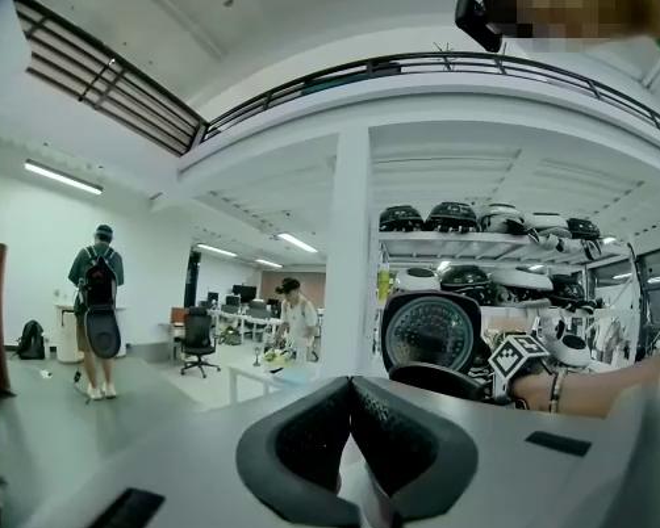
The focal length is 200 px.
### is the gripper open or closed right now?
it looks closed, with the tips of its two black fingers touching.

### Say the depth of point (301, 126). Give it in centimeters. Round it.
152 cm

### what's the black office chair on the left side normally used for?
sitting at a desk

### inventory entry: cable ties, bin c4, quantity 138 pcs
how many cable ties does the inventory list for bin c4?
it lists 138 pcs of cable ties.

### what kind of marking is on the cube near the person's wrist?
black and white square marker pattern

